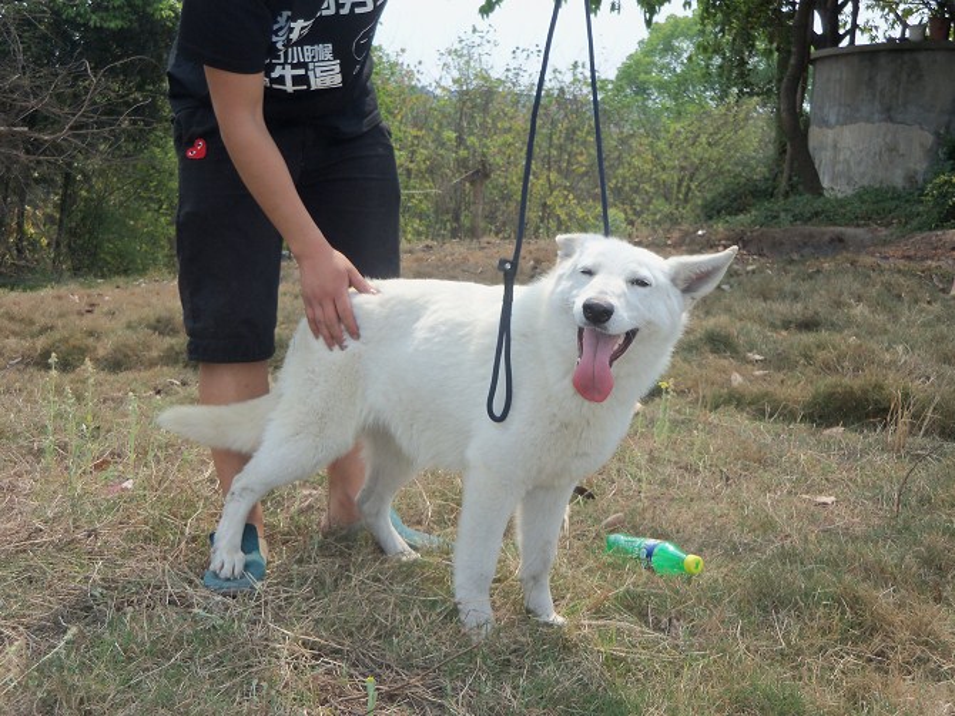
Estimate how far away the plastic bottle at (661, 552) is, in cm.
313.3
